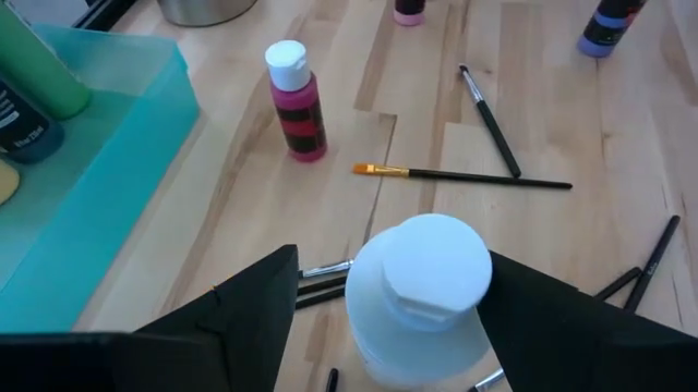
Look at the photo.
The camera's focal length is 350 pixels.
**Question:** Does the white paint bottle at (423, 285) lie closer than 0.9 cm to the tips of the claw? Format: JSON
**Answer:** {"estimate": false}

